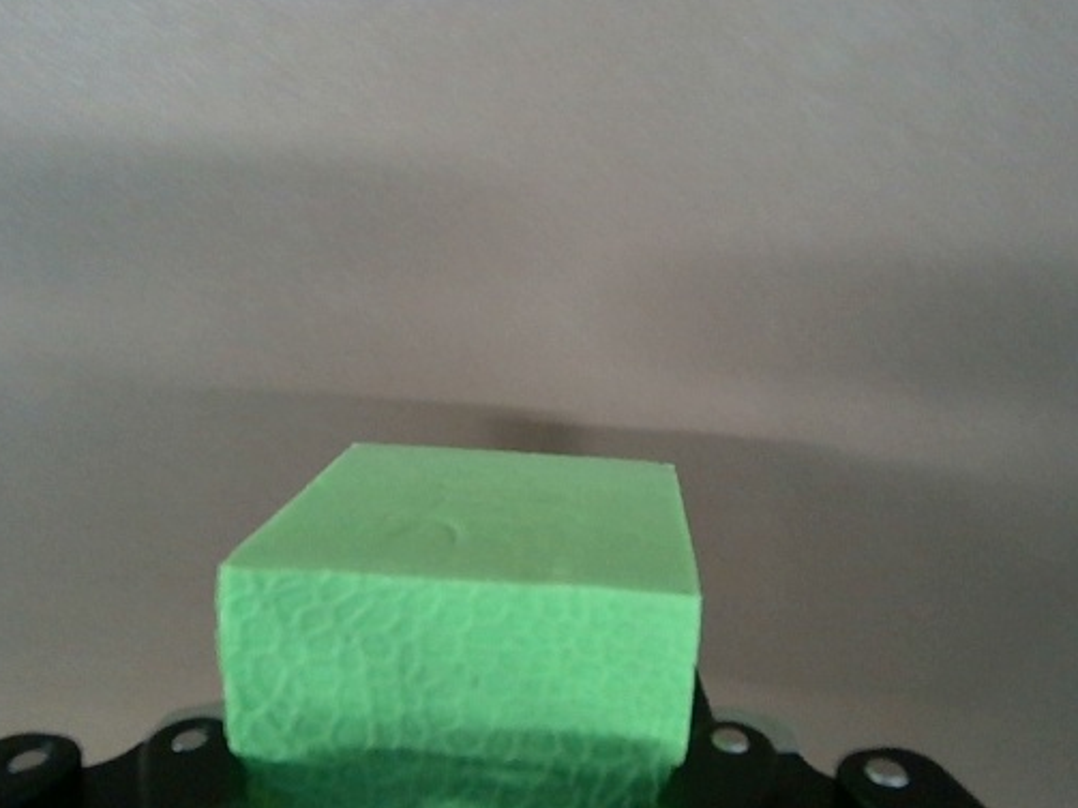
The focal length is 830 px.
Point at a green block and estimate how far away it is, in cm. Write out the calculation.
Pixel: (459, 631)
Endpoints: (221, 660), (693, 660)
Apparent span = 693 - 221 = 472 px
True span ≈ 6.2 cm
Depth = focal length · true span / apparent span = 830 · 6.2 / 472 = 10.9 cm
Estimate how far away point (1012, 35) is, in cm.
17.4
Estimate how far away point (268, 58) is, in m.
0.18
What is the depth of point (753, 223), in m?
0.19
